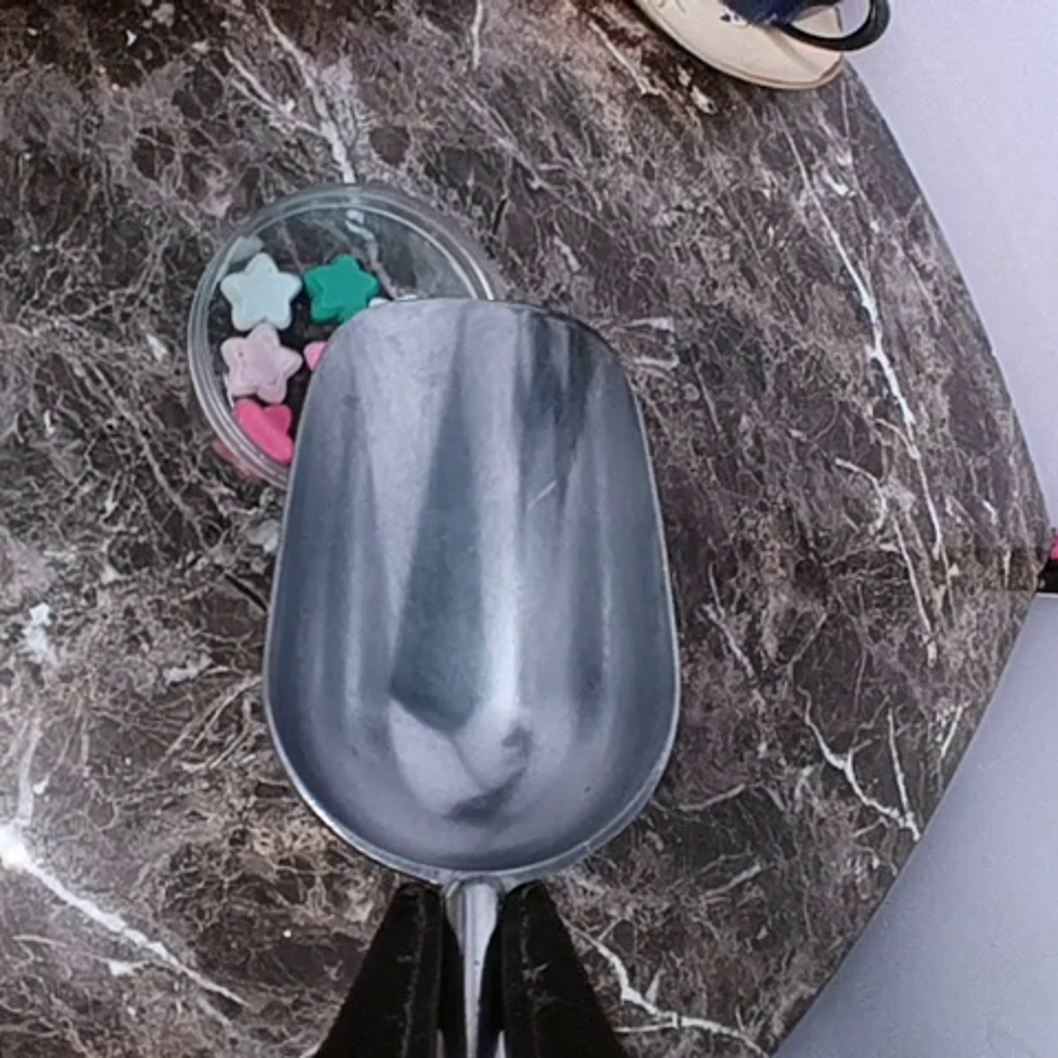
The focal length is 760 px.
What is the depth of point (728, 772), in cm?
32.5
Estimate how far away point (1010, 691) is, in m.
0.491
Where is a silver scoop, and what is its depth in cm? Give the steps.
Pixel: (470, 688)
Opposite edges: (265, 677), (677, 677)
Span in the image = 677 - 265 = 412 px
True span ~ 5.6 cm
Distance = focal length * true span / span in the image = 760 * 5.6 / 412 = 10.3 cm
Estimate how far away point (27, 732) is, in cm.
19.8
